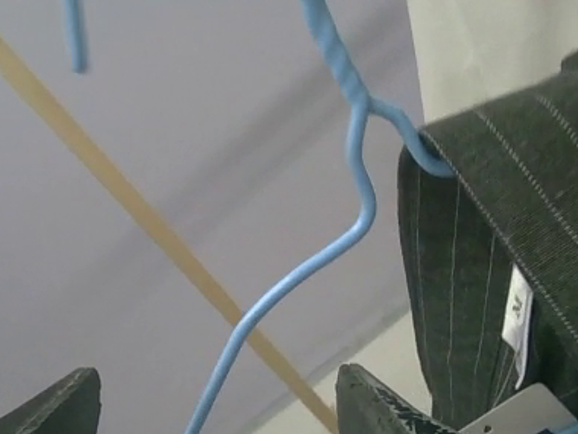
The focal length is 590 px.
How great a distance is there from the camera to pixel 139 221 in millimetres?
368

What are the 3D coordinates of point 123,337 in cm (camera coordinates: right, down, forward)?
(-19.5, 14.2, 67.8)

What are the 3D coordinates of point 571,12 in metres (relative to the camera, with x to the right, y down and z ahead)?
(0.221, -0.159, 0.497)

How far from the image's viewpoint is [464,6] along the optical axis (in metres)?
0.552

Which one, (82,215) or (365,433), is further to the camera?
(82,215)

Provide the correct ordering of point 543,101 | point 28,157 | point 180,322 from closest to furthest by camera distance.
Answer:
point 543,101
point 28,157
point 180,322

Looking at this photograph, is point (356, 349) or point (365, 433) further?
point (356, 349)

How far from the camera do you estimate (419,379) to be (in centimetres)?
66.1

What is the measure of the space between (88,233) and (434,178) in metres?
0.534

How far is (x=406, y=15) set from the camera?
0.671 m

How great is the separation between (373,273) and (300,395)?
0.327 m

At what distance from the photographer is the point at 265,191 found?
68.0 centimetres

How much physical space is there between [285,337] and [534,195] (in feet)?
2.124

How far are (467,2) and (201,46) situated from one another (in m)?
0.253

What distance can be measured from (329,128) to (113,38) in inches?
9.79

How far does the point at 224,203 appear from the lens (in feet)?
2.195

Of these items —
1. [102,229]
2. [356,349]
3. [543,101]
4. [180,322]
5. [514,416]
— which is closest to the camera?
[543,101]

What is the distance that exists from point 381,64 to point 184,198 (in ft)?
0.859

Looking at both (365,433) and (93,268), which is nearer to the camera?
(365,433)

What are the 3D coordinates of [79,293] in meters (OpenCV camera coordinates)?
(-0.235, 0.085, 0.644)

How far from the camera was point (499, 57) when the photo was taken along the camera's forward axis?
21.80 inches

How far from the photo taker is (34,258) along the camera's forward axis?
2.021 ft

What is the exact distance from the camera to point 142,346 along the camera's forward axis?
27.15 inches
